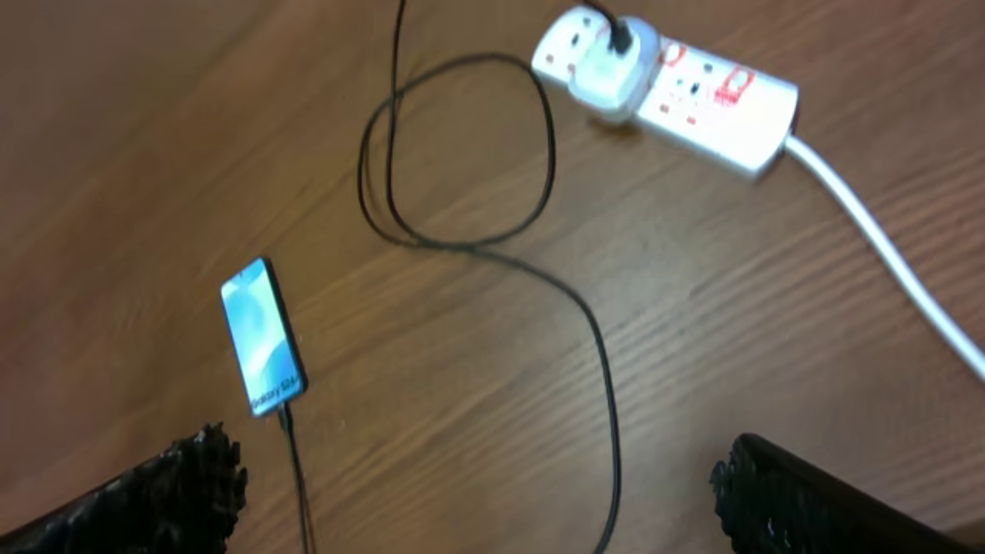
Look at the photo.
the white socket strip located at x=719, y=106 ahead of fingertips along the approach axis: 11.8 inches.
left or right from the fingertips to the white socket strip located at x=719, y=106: Right.
